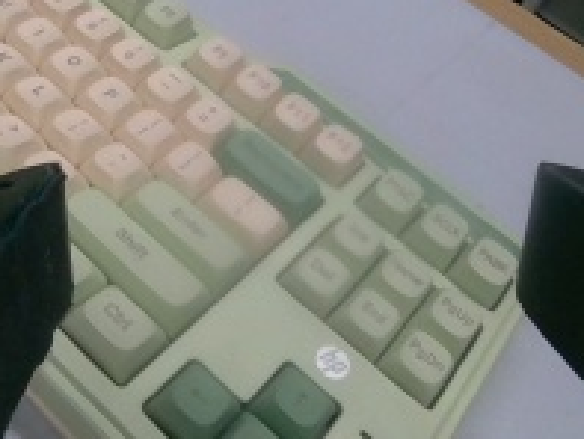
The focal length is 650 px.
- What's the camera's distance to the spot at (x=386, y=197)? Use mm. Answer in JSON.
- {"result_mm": 221}
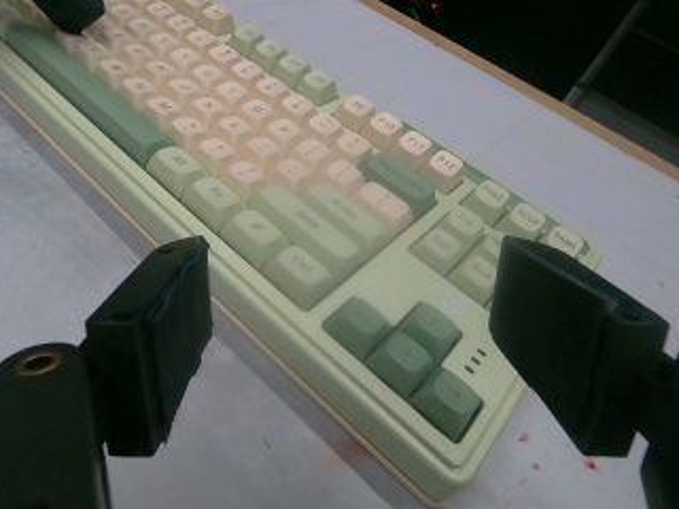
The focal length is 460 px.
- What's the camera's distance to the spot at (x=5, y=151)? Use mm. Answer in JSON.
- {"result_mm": 201}
